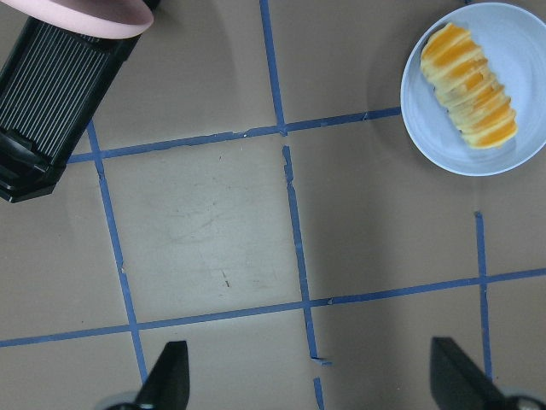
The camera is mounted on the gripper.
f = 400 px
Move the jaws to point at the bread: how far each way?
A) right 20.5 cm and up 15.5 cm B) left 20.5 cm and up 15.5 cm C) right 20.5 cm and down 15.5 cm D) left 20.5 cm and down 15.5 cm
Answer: A
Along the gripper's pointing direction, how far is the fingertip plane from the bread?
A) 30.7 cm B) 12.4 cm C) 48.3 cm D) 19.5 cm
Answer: A
